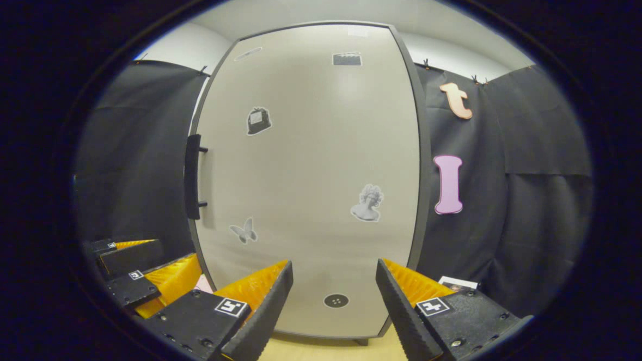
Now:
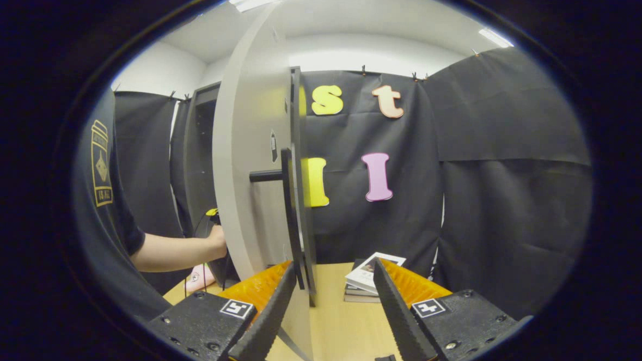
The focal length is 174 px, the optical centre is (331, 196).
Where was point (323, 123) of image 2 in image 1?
hidden
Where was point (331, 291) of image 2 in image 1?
hidden
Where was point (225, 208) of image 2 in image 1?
moved
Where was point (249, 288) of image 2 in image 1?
on the gripper
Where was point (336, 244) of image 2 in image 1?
hidden
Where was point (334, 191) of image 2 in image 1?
hidden
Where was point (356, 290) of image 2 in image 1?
hidden
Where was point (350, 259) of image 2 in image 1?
hidden
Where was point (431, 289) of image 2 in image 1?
on the gripper
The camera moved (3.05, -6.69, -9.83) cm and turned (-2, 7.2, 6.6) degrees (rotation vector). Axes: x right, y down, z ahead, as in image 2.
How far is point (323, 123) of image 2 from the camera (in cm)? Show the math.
Same point in image 1: hidden, so can't triangulate
Depth by eye: about 100.3 cm
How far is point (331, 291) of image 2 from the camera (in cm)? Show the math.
Same point in image 1: hidden, so can't triangulate
Depth by eye: about 65.4 cm
